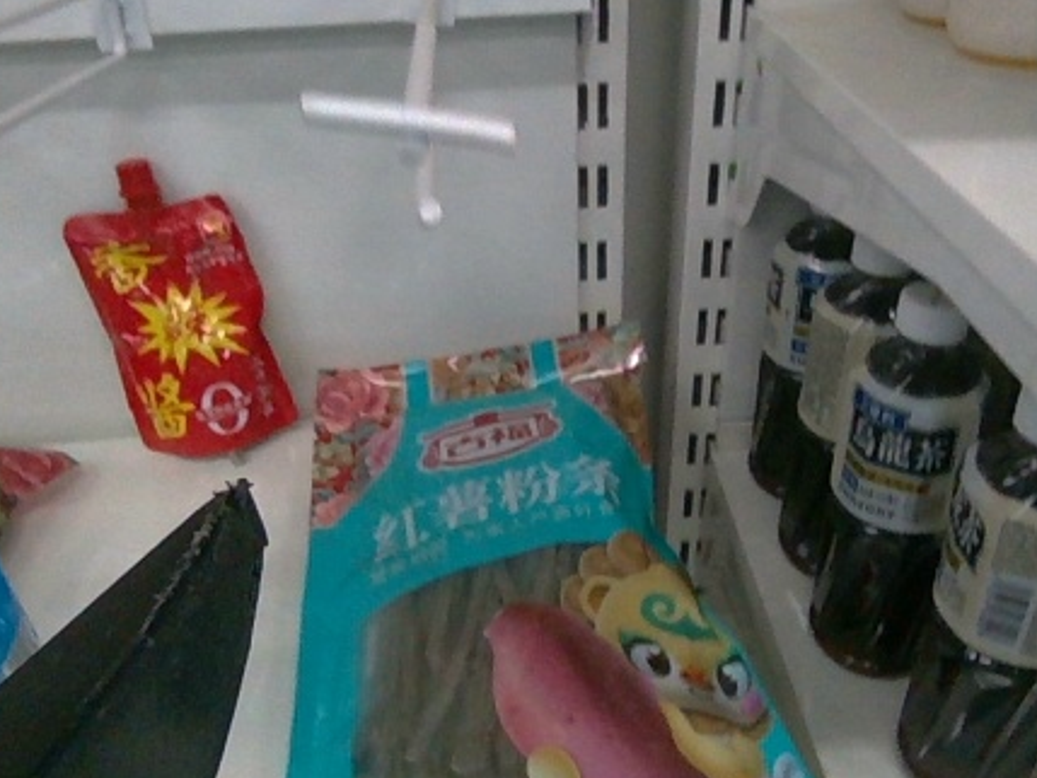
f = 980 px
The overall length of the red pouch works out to 17.2 cm.
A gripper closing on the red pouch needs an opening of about 8.7 cm.
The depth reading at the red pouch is 52.9 cm.
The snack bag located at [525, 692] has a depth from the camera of 36.8 cm.
